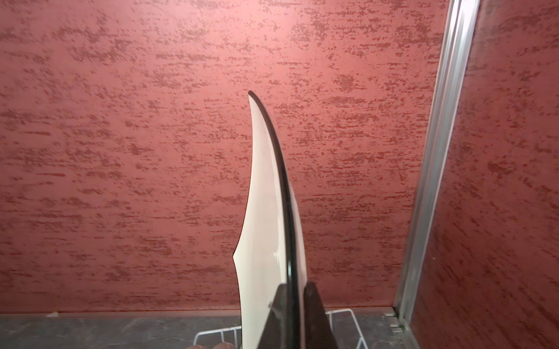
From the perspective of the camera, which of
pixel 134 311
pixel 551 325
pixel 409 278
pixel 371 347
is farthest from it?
pixel 134 311

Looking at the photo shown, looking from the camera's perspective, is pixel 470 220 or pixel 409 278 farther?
pixel 409 278

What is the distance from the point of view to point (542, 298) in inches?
11.56

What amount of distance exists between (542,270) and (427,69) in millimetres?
353

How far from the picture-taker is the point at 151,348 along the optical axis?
585 mm

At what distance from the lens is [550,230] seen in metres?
0.279

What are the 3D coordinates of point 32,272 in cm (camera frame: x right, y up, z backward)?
(-63.5, -23.5, -65.1)

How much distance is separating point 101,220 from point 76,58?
333 mm

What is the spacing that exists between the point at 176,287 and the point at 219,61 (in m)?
0.553

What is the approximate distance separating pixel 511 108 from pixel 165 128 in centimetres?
60.0

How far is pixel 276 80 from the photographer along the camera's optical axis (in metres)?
0.450

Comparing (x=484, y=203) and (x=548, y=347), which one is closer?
(x=548, y=347)

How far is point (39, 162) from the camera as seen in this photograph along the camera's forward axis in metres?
0.531

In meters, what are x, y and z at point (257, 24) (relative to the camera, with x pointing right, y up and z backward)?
(-0.038, 0.254, -0.415)

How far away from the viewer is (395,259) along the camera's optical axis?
2.002 ft

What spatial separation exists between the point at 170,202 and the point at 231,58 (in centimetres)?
32.9

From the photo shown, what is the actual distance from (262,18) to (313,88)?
149 millimetres

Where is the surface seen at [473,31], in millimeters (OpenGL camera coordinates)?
(347, 239, -386)

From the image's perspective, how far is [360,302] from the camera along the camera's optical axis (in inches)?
26.19

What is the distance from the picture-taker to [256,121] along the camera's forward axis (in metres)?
0.125

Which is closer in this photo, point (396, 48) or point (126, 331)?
point (396, 48)

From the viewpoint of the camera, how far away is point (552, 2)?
263 mm

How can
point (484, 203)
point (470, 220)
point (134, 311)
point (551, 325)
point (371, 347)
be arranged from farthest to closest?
1. point (134, 311)
2. point (371, 347)
3. point (470, 220)
4. point (484, 203)
5. point (551, 325)
